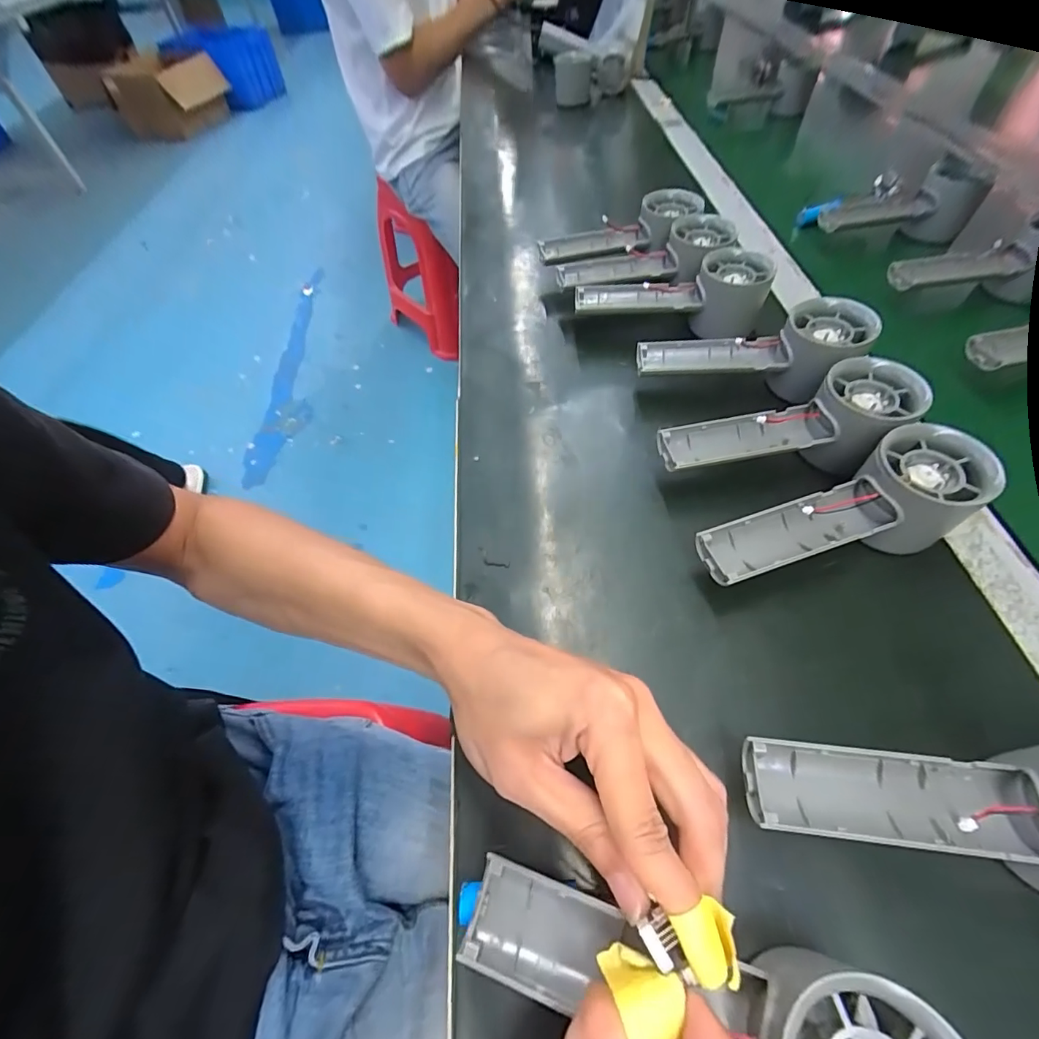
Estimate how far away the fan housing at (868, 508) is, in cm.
27.9
